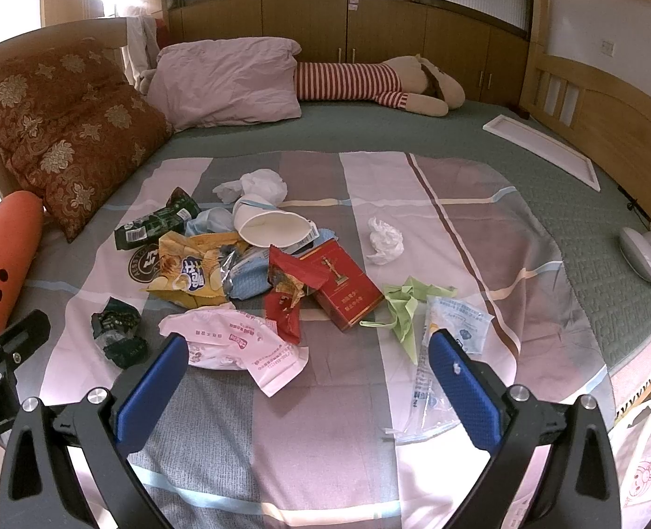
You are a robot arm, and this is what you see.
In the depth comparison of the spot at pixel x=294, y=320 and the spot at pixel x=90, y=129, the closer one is the spot at pixel x=294, y=320.
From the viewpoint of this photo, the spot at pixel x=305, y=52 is 103.5 centimeters away.
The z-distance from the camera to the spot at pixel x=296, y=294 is 26.8 centimeters.
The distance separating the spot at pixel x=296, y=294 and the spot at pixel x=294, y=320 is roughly 3.2 centimeters.
